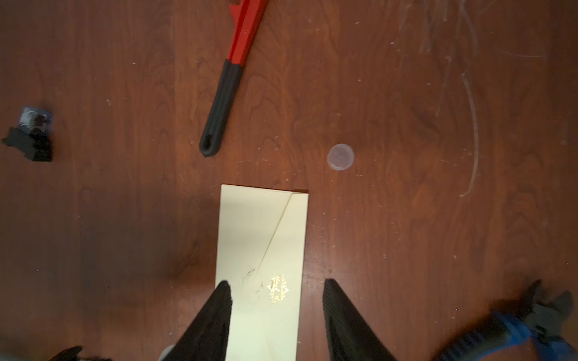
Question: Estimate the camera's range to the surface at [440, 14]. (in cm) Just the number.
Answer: 20.6

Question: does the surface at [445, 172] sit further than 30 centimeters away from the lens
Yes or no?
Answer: No

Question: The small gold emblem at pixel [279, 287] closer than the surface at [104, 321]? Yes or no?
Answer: Yes

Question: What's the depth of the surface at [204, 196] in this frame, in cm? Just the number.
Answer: 26.6

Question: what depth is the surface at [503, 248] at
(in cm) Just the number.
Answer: 19.8

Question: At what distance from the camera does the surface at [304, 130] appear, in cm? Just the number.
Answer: 23.7

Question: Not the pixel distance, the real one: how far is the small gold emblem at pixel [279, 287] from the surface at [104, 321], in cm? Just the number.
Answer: 28.1

